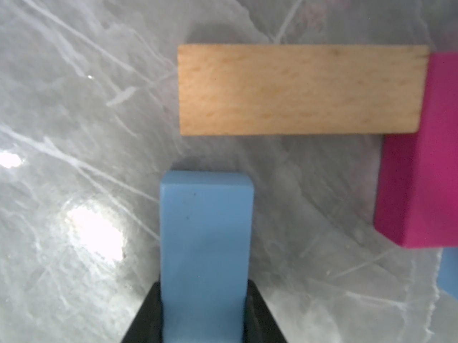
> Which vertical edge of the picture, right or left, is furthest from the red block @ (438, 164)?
left
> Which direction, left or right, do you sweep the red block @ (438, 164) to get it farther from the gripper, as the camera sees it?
right
